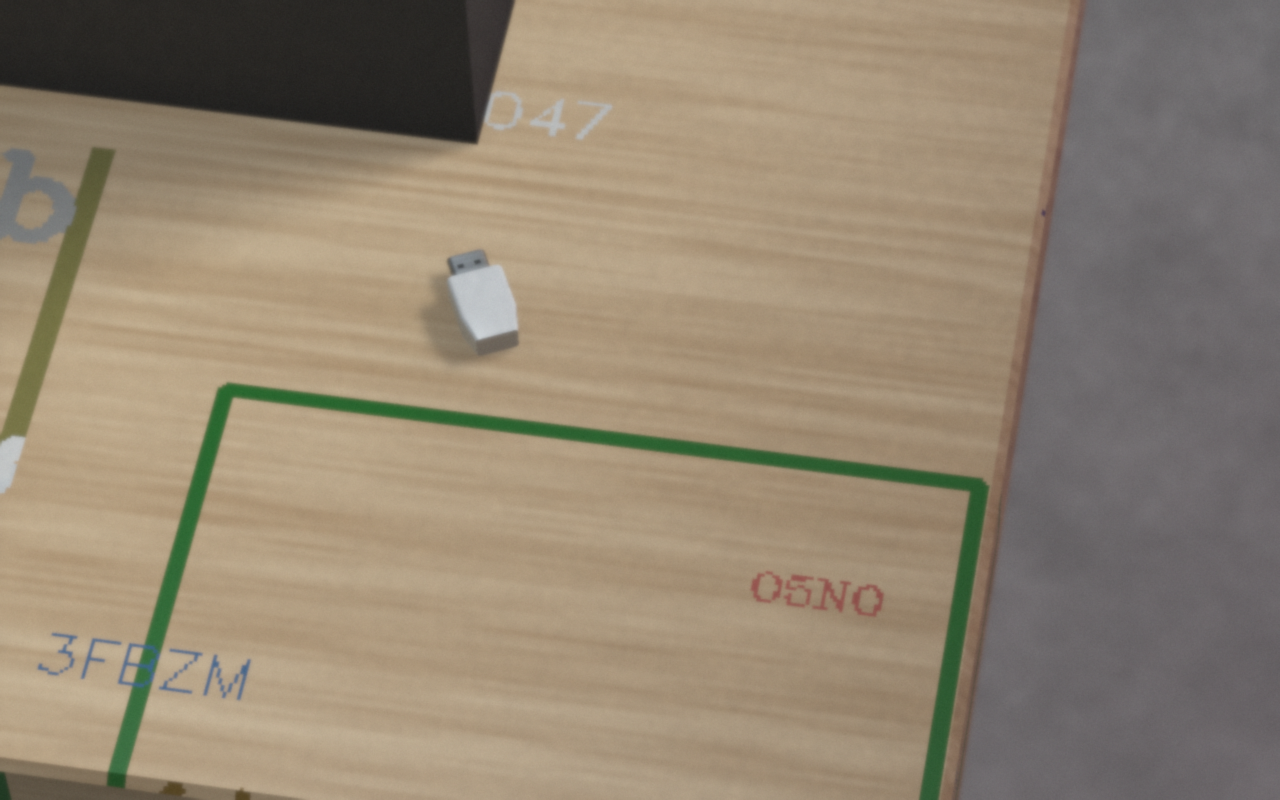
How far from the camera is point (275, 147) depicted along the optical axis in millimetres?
1003

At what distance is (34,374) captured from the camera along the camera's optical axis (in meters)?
0.968

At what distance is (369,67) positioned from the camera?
987 millimetres

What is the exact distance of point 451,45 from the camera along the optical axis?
3.205 feet

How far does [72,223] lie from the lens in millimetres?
992

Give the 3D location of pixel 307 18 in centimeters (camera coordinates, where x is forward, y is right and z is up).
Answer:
(97.8, -6.9, 7.9)

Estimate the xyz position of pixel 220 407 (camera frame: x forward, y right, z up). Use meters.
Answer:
(0.962, -0.086, -0.002)

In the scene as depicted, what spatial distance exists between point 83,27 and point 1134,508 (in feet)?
3.175

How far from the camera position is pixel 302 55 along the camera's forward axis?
988 mm

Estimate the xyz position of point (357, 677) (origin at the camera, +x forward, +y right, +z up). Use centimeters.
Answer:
(92.1, -5.5, -5.4)

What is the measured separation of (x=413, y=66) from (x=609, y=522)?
4.40 inches

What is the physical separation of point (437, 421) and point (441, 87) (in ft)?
0.251

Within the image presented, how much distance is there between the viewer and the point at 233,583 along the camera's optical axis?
0.935 m

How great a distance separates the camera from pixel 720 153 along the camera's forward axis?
99.8 centimetres

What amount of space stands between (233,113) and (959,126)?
6.13 inches

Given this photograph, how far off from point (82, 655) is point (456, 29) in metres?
0.153

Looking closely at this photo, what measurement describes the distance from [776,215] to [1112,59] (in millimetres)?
1075

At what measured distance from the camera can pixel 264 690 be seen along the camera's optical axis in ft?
3.018
